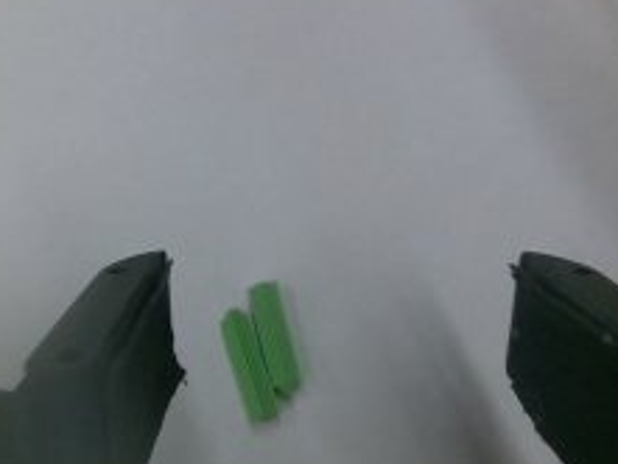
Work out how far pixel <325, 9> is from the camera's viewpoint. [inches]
Roughly 6.9 inches
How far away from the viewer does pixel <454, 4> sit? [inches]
Roughly 6.8 inches
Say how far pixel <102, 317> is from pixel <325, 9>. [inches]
Roughly 5.0 inches
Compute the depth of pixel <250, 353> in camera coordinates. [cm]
Roughly 13.9 centimetres
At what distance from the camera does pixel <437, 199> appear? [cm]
Roughly 15.1 centimetres
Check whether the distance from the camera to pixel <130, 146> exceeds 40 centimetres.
Nope
